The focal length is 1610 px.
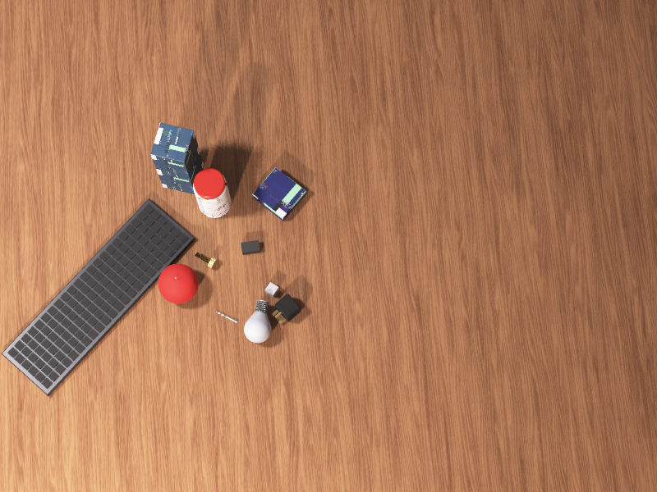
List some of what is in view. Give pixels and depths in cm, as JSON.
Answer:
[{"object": "keyboard", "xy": [98, 297], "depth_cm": 324.5}, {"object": "plug", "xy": [287, 308], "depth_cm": 321.3}]

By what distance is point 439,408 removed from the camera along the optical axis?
125.42 inches

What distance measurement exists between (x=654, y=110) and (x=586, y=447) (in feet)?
2.386

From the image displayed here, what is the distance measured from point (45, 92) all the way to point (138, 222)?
0.361 metres

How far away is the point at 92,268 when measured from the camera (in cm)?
326.2

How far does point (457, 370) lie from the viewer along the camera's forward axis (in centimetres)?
320.6

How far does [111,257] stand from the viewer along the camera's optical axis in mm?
3268

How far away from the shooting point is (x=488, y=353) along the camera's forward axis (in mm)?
3214

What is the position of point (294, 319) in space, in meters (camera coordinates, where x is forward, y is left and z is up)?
(3.242, 0.069, -0.148)

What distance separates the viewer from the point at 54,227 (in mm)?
3306

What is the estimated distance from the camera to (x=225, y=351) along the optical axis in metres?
3.226

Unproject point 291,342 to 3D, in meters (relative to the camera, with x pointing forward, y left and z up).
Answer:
(3.229, 0.075, -0.194)

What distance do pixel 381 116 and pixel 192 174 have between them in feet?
1.386

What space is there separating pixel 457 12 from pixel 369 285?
0.630 meters

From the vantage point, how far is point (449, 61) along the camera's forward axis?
3.389 meters
